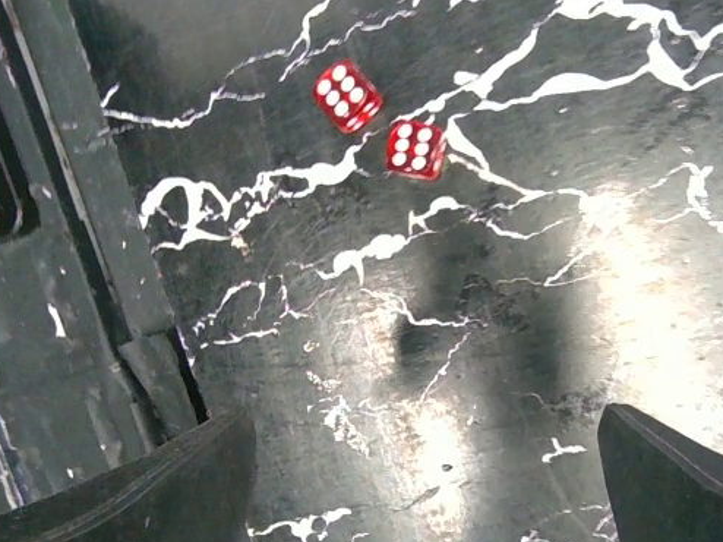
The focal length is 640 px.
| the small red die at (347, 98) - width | 2.1cm. |
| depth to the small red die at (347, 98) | 21.4cm. |
